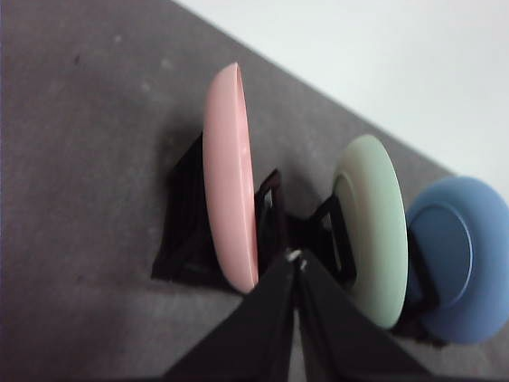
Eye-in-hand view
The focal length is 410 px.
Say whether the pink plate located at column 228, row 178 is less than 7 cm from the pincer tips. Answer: no
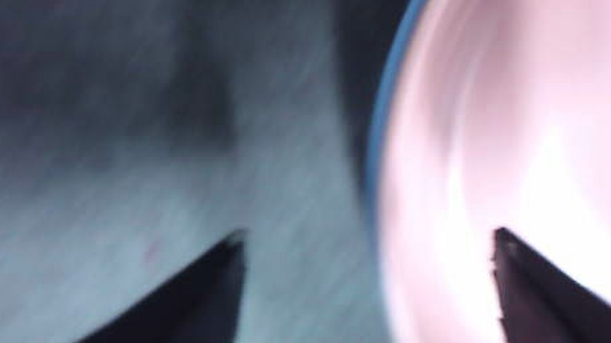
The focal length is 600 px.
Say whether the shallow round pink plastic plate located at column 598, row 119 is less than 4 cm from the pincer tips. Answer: no
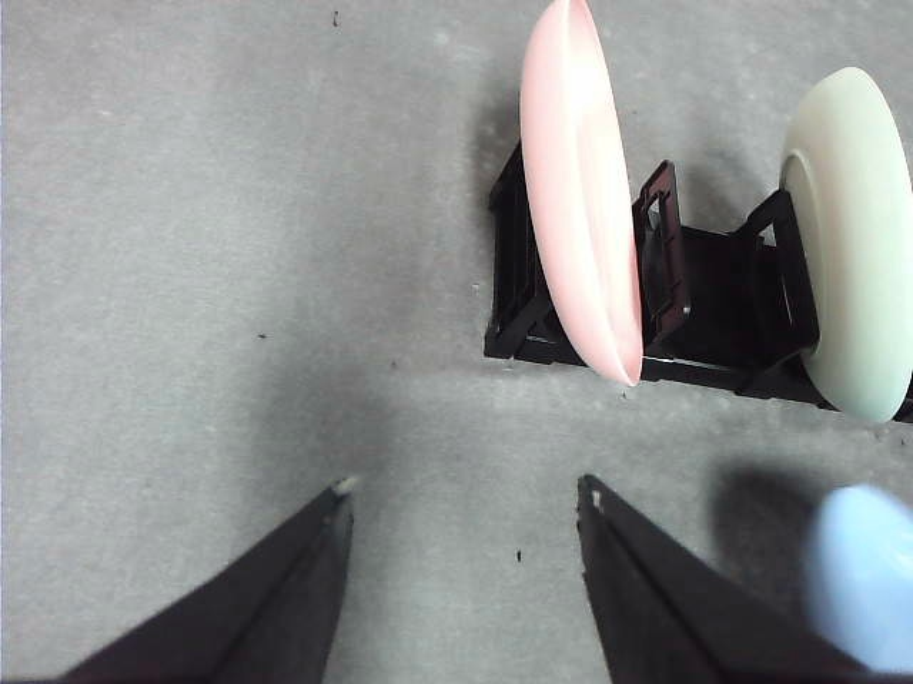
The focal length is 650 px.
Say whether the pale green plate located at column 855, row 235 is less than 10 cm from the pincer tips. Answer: no
